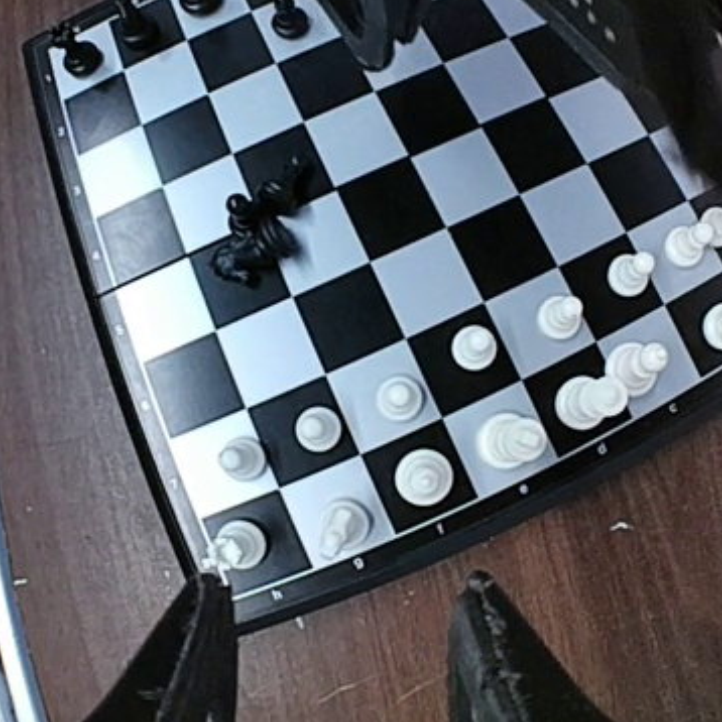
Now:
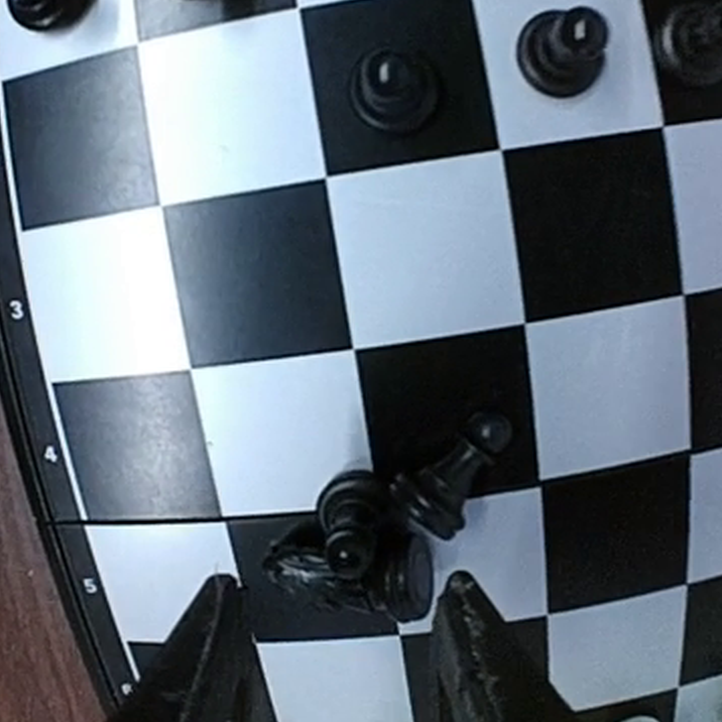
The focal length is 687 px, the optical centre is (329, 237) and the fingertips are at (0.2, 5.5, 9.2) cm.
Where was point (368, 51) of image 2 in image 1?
[217, 46]
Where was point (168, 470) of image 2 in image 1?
[156, 239]
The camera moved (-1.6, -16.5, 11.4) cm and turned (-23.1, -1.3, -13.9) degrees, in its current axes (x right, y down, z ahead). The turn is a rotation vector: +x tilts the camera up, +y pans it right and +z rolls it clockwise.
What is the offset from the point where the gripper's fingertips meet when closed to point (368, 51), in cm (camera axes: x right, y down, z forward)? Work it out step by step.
Same point in image 1: (217, 46)
Lens distortion: small
With the camera's turn undone = (217, 46) rotated by (23.1, 1.3, 13.9) degrees = (308, -335)
Shift in y = -335 - 51 = -386 px
Pixels from centre = -335 - 237 = -572 px
Depth = (focal length * move down - pixels from centre * move ahead) / shift = (687 * (-16.5) - (-572) * 11.4) / (-386) = (-11335.5 - (-6520.8)) / (-386) = -4814.7 / (-386) = 12.5 cm
Right of the camera = (x - centre x) * depth / focal length = (368 - 329) * 12.5 / 687 = 0.7 cm
Down from the camera = (y - centre y) * depth / focal length = (51 - 237) * 12.5 / 687 = -3.4 cm
Offset = (right, down, depth) - fingertips = (0.7, -3.4, 12.5) - (0.2, 5.5, 9.2) = (0.5, -8.9, 3.3) cm
Between the fingers? no
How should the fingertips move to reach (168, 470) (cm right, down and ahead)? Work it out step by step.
Same point in image 1: (156, 239)
Lens distortion: large, but it mostly cancels out here
With the camera's turn undone = (156, 239) rotated by (23.1, 1.3, 13.9) degrees = (197, -96)
Shift in y = -96 - 470 = -566 px
Pixels from centre = -96 - 237 = -333 px
Depth = (focal length * move down - pixels from centre * move ahead) / shift = (687 * (-16.5) - (-333) * 11.4) / (-566) = (-11335.5 - (-3796.2)) / (-566) = -7539.3 / (-566) = 13.3 cm
Right of the camera: about -3.3 cm
Down from the camera: about 4.8 cm
Offset = (right, down, depth) - fingertips = (-3.3, 4.8, 13.3) - (0.2, 5.5, 9.2) = (-3.5, -0.7, 4.1) cm
Between the fingers? no
